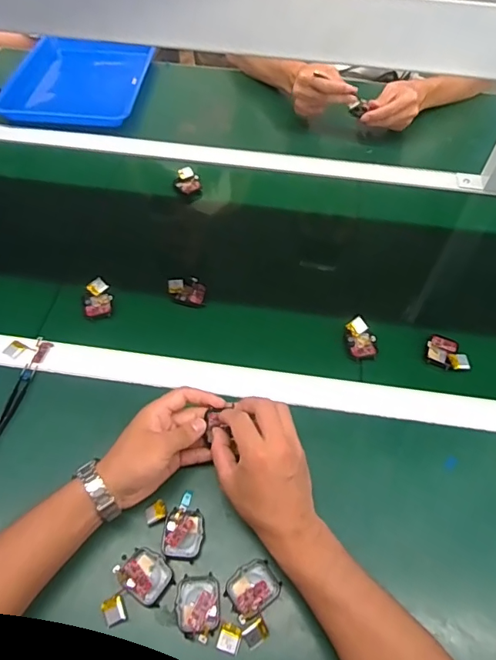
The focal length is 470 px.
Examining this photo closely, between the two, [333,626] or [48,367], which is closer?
[333,626]

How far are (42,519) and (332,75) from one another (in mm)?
796

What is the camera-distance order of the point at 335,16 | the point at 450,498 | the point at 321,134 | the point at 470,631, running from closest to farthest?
the point at 335,16
the point at 470,631
the point at 450,498
the point at 321,134

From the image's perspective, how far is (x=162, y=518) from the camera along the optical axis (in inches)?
18.30

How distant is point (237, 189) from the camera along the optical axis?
1.54 meters

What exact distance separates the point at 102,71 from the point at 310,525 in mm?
994

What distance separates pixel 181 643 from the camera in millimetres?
411

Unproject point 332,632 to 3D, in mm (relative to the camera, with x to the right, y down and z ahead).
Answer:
(68, 243, 381)

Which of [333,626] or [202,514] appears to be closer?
[333,626]

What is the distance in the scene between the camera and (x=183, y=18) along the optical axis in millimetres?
277

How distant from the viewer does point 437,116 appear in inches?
35.68

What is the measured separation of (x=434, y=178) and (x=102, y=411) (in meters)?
0.66

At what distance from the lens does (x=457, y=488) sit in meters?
0.51

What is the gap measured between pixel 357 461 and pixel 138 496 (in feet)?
0.76

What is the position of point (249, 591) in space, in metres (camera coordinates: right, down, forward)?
(0.002, 0.236, 0.426)

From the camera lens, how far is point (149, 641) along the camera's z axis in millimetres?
412

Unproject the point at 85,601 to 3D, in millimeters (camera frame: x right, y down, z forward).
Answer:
(-147, 245, 428)

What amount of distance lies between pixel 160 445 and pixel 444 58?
370 mm

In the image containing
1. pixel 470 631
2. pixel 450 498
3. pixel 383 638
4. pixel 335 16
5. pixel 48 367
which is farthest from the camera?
pixel 48 367

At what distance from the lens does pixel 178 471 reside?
1.638 feet

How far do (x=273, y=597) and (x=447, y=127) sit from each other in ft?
2.80

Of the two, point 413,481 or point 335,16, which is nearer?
point 335,16

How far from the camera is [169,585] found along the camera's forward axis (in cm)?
43.6
